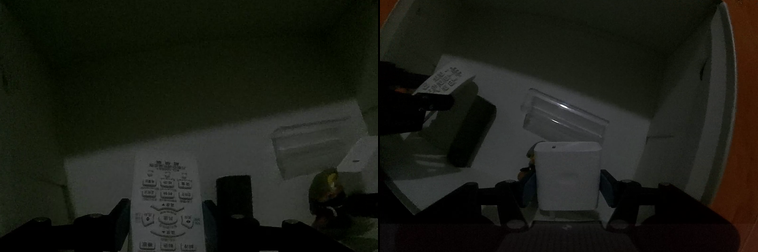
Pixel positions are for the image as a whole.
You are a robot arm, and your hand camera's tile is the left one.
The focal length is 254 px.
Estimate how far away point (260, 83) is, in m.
0.231
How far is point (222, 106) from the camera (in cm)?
22.4
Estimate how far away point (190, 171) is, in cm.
16.4
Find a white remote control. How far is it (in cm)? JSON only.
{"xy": [166, 208], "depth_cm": 15.0}
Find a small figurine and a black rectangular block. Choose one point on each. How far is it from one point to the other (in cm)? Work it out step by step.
Small figurine: pixel (327, 191), depth ≈ 18.8 cm
Black rectangular block: pixel (233, 193), depth ≈ 19.2 cm
Gap across the image ≈ 8.7 cm
Depth gap = 19.2 - 18.8 = 0.4 cm
Total distance = √(gap across the image² + depth gap²) = √(8.7² + 0.4²) = 8.7 cm
